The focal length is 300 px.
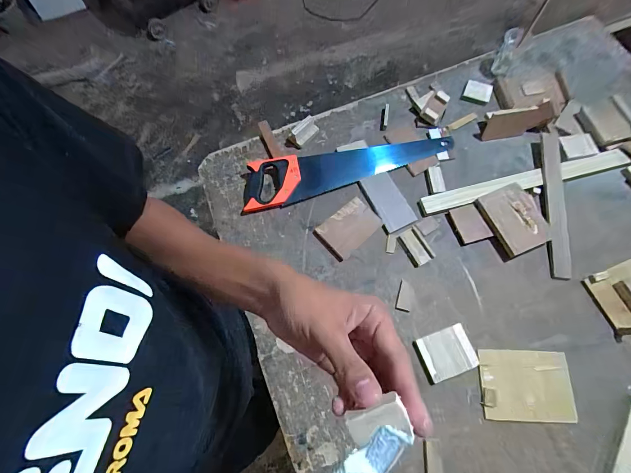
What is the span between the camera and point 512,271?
0.66 metres

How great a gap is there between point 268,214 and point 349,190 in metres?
0.20

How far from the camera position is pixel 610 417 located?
0.57 meters

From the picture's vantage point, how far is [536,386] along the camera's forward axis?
0.59m

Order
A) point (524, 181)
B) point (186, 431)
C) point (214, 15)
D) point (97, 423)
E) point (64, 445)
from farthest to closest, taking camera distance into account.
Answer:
1. point (214, 15)
2. point (524, 181)
3. point (186, 431)
4. point (97, 423)
5. point (64, 445)

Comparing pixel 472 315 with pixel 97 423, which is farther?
pixel 472 315

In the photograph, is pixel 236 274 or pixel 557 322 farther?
pixel 557 322

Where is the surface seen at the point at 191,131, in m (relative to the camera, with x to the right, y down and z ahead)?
(-0.822, -0.696, 2.003)

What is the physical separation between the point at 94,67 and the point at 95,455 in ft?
9.13

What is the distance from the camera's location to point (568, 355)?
23.94 inches

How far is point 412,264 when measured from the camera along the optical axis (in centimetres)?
67.3

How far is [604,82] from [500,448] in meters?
0.94

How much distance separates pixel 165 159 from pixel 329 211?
1445mm

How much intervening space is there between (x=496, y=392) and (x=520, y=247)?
0.994 ft

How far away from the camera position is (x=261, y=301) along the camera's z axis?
27.3cm

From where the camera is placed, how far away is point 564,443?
1.848ft

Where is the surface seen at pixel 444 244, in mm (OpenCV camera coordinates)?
(291, 18, 677)

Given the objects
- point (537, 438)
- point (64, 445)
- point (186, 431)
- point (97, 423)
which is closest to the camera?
point (64, 445)

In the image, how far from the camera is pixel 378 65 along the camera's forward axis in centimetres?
186.4

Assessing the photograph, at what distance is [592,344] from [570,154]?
0.43 m

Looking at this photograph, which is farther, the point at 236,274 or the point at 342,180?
the point at 342,180

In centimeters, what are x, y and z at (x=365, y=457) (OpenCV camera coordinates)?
(2.6, 11.7, 16.0)

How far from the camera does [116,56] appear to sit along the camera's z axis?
213.7 centimetres
